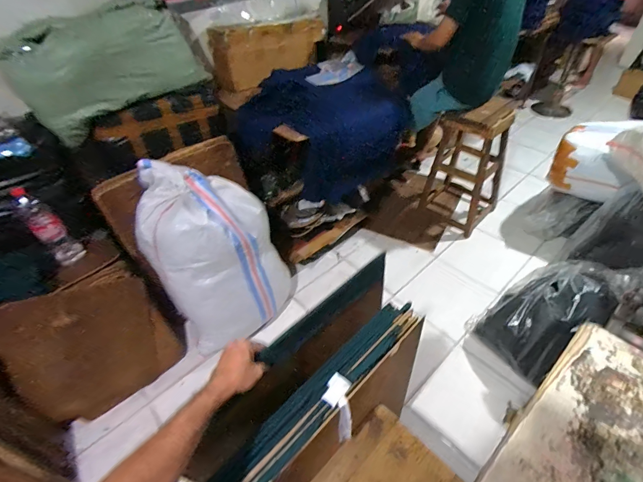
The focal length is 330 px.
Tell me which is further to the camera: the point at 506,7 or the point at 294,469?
the point at 506,7

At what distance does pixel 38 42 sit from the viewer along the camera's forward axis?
47.36 inches

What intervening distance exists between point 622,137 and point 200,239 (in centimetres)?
177.6

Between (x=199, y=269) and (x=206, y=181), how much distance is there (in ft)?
1.145

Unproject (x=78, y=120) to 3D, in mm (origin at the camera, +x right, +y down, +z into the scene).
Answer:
(-914, -455, 1330)

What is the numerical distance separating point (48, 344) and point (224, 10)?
1.616 metres

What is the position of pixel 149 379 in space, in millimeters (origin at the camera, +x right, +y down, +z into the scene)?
(-818, 665, 1640)

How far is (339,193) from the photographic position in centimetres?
205.8

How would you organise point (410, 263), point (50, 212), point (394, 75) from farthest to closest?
point (410, 263) → point (394, 75) → point (50, 212)

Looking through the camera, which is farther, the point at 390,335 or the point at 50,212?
the point at 50,212

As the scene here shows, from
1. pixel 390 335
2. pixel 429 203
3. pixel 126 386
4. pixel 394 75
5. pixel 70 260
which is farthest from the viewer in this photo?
pixel 429 203

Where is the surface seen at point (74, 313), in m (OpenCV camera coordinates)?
(-0.932, 0.277, 1.321)

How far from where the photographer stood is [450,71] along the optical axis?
68.07 inches

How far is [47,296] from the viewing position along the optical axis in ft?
4.104

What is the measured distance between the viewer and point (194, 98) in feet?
5.199

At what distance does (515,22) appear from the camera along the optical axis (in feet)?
5.113

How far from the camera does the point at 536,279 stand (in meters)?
1.453

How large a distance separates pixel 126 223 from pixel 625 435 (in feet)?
5.877

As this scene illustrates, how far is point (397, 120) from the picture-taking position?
194.7 centimetres

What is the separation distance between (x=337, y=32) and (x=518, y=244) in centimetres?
177.2

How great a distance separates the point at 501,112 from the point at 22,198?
2.040 m

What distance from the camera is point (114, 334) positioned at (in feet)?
4.886
